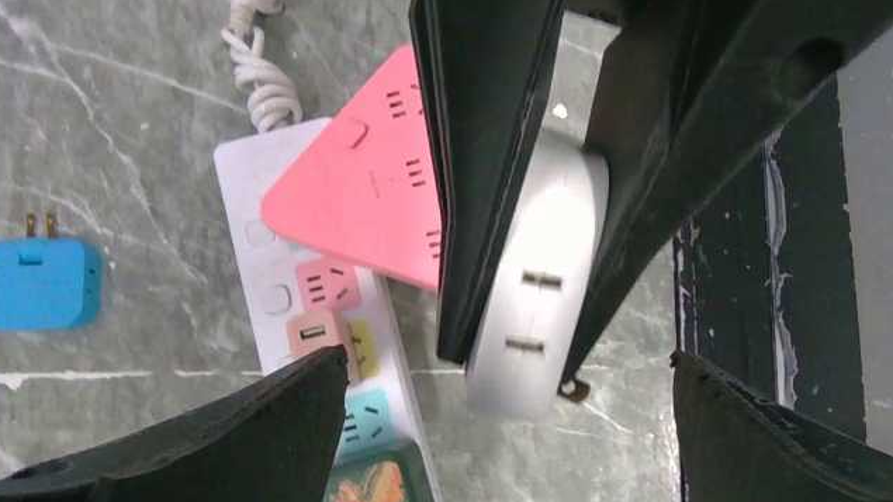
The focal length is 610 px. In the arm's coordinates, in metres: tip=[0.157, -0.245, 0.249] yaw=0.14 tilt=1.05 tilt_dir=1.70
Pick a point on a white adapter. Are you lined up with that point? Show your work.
White adapter: pixel (540, 281)
Going straight down, the gripper lands at: (508, 363)
Error right in the picture ≈ 0.007 m
Error up in the picture ≈ 0.012 m
Picture right, in the arm's axes = (cos(yaw), sin(yaw)) = (cos(0.14), sin(0.14)) = (0.990, 0.140)
Picture up, in the arm's axes = (-sin(yaw), cos(yaw)) = (-0.140, 0.990)
Move = error right · picture right + error up · picture up = 0.007 · (0.990, 0.140) + 0.012 · (-0.140, 0.990) = (0.005, 0.013) m
Target = tip + move = (0.157, -0.245) + (0.005, 0.013) = (0.162, -0.232) m
Length of the move = √(0.005² + 0.013²) = 0.014 m
Lined up (within 0.02 m)? 0.014 < 0.02, so yes
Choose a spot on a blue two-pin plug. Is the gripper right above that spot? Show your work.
Blue two-pin plug: pixel (40, 274)
Going straight down, the gripper lands at: (508, 363)
Error right in the picture ≈ -0.291 m
Error up in the picture ≈ 0.059 m
Picture right, in the arm's axes = (cos(yaw), sin(yaw)) = (cos(0.14), sin(0.14)) = (0.990, 0.140)
Picture up, in the arm's axes = (-sin(yaw), cos(yaw)) = (-0.140, 0.990)
Move = error right · picture right + error up · picture up = -0.291 · (0.990, 0.140) + 0.059 · (-0.140, 0.990) = (-0.296, 0.018) m
Target = tip + move = (0.157, -0.245) + (-0.296, 0.018) = (-0.139, -0.227) m
Length of the move = √((-0.296)² + 0.018²) = 0.297 m
Lined up (within 0.02 m)? 0.297 ≥ 0.02, so no
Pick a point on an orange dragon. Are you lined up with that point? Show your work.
Orange dragon: pixel (370, 498)
Going straight down, the gripper lands at: (508, 363)
Error right in the picture ≈ -0.068 m
Error up in the picture ≈ -0.058 m
Picture right, in the arm's axes = (cos(yaw), sin(yaw)) = (cos(0.14), sin(0.14)) = (0.990, 0.140)
Picture up, in the arm's axes = (-sin(yaw), cos(yaw)) = (-0.140, 0.990)
Move = error right · picture right + error up · picture up = -0.068 · (0.990, 0.140) + (-0.058) · (-0.140, 0.990) = (-0.059, -0.067) m
Target = tip + move = (0.157, -0.245) + (-0.059, -0.067) = (0.098, -0.312) m
Length of the move = √((-0.059)² + (-0.067)²) = 0.089 m
Lined up (within 0.02 m)? 0.089 ≥ 0.02, so no
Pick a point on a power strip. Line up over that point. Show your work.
Power strip: pixel (287, 274)
Going straight down, the gripper lands at: (508, 363)
Error right in the picture ≈ -0.135 m
Error up in the picture ≈ 0.059 m
Picture right, in the arm's axes = (cos(yaw), sin(yaw)) = (cos(0.14), sin(0.14)) = (0.990, 0.140)
Picture up, in the arm's axes = (-sin(yaw), cos(yaw)) = (-0.140, 0.990)
Move = error right · picture right + error up · picture up = -0.135 · (0.990, 0.140) + 0.059 · (-0.140, 0.990) = (-0.142, 0.040) m
Target = tip + move = (0.157, -0.245) + (-0.142, 0.040) = (0.015, -0.205) m
Length of the move = √((-0.142)² + 0.040²) = 0.148 m
Lined up before moving (within 0.02 m)? 0.148 ≥ 0.02, so no
